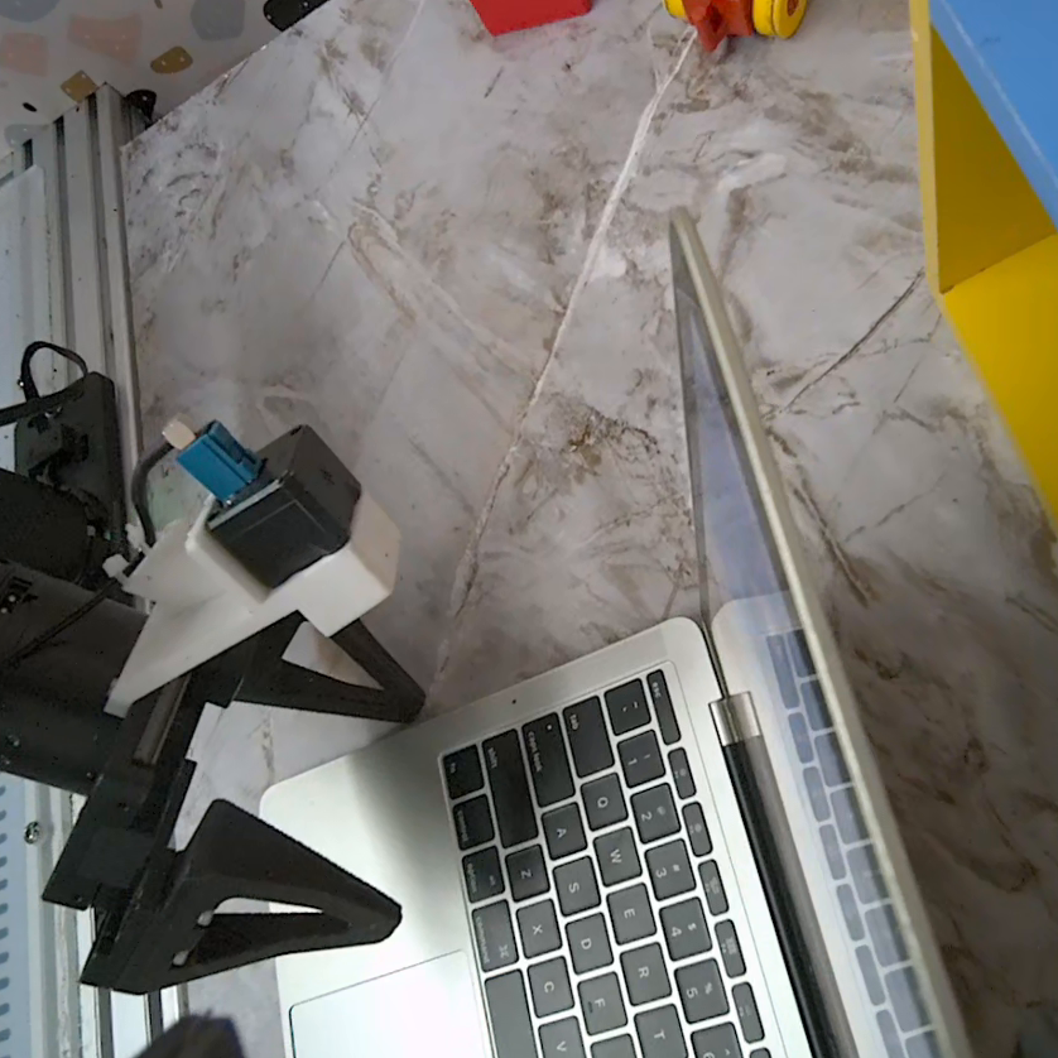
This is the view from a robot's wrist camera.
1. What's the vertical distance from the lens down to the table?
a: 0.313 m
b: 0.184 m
a
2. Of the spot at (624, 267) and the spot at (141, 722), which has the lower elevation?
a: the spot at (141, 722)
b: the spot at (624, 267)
b
